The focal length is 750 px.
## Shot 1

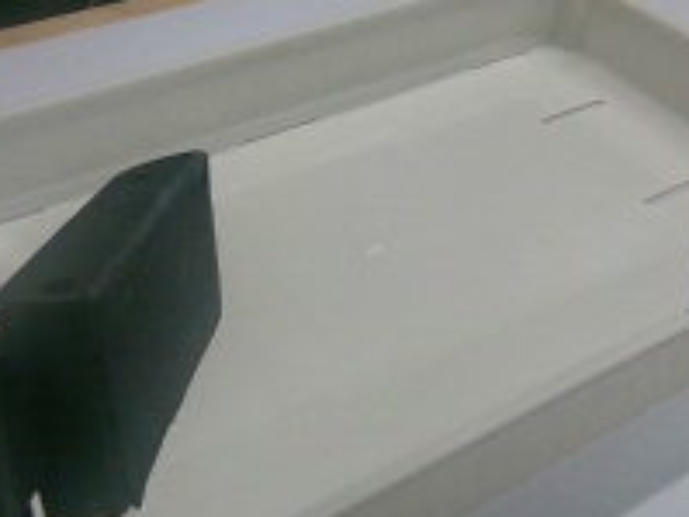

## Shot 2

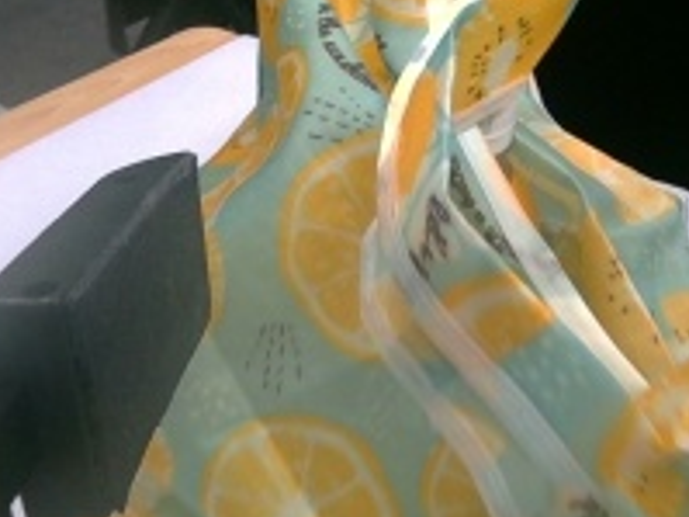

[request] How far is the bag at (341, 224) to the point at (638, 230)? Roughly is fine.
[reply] 9 cm
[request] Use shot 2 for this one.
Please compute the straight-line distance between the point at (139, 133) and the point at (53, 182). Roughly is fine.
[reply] 6 cm
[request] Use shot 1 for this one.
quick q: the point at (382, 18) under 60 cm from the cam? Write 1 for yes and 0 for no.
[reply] 1
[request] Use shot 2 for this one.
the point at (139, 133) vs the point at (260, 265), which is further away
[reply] the point at (139, 133)
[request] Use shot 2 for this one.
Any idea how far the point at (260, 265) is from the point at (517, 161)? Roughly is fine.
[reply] 8 cm
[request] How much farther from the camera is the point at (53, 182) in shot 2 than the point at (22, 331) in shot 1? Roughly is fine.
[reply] 34 cm
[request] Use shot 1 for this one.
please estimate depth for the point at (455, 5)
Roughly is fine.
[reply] 34 cm
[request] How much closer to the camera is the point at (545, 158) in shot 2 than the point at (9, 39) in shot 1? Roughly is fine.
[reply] 24 cm
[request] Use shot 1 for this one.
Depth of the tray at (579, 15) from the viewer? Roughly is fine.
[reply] 34 cm
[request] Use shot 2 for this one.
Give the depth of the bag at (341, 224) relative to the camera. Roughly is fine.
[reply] 18 cm
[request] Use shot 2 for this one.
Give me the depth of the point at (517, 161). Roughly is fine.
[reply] 20 cm
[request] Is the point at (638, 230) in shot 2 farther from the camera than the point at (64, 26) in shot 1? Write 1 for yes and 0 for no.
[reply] 0
